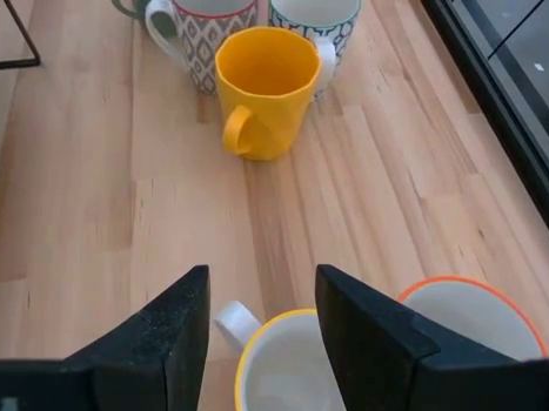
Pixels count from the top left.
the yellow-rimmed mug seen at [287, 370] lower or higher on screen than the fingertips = lower
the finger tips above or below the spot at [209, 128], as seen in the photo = below
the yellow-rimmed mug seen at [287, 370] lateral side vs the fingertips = right
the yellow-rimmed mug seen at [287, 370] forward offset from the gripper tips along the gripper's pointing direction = 4 inches
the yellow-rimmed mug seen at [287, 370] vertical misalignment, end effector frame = down 5 inches
